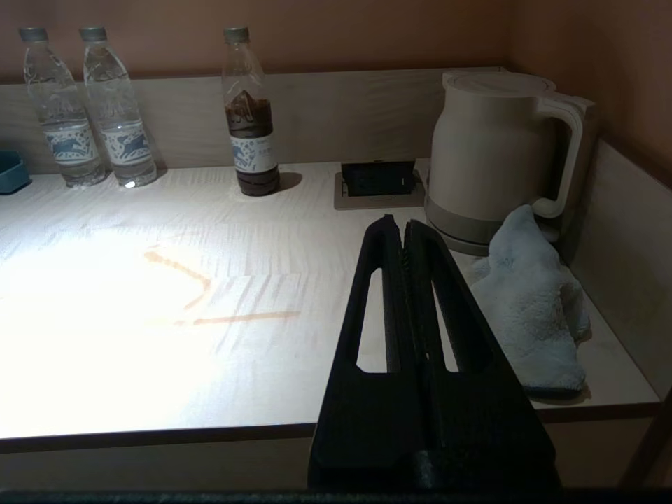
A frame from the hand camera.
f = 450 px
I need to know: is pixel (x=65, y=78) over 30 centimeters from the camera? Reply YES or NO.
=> YES
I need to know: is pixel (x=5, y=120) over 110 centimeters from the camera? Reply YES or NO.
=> NO
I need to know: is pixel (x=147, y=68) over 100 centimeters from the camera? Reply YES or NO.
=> NO
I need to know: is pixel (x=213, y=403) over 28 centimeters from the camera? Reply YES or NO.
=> YES
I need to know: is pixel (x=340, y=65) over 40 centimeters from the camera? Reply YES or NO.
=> YES
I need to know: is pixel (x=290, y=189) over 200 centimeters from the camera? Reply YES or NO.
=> NO
